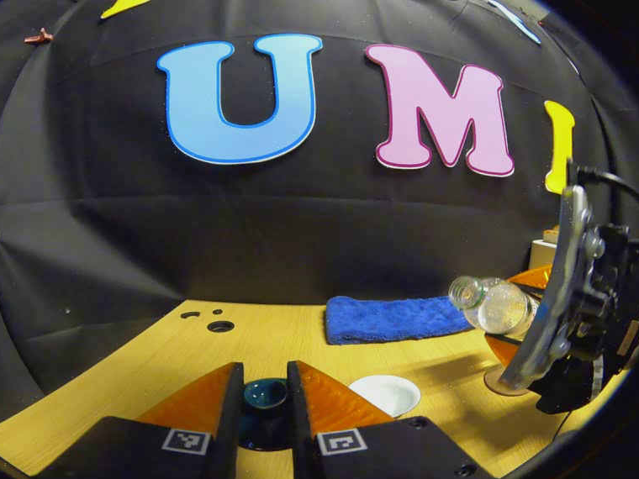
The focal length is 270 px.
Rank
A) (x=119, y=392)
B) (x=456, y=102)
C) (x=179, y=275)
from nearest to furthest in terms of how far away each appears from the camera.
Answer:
1. (x=119, y=392)
2. (x=456, y=102)
3. (x=179, y=275)

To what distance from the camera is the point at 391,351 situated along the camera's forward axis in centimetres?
39.9

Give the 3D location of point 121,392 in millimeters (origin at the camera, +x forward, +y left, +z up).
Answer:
(212, 228, -220)

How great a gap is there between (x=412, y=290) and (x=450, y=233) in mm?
167

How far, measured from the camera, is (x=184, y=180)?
1.496 ft

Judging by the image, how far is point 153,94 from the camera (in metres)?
0.388

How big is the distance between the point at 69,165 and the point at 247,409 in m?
0.659

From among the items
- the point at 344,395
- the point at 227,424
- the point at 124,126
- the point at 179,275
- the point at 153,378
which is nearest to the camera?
the point at 227,424

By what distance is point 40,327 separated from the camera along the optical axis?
329mm

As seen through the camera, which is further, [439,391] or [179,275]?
[179,275]

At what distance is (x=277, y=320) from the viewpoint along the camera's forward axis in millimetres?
527

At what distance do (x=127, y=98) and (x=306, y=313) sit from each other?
0.661 m

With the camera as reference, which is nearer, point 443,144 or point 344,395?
point 344,395

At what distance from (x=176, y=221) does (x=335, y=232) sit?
1.051ft

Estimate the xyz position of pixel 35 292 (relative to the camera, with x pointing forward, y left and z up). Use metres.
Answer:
(0.332, 0.615, -0.140)

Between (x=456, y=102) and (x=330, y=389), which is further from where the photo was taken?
(x=456, y=102)

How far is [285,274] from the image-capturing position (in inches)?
22.12

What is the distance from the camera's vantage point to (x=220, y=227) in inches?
19.87

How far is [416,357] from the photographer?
374 mm

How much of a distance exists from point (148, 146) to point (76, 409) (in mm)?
525

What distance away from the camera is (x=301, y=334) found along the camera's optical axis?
46.7cm

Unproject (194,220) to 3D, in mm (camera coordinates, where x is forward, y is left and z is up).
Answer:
(492, 247, 44)

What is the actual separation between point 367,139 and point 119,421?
20.64 inches
